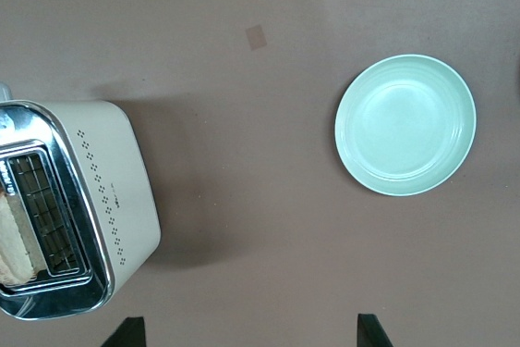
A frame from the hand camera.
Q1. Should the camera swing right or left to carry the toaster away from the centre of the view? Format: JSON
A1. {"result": "right"}

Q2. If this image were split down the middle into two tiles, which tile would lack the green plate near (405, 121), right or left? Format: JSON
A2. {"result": "left"}

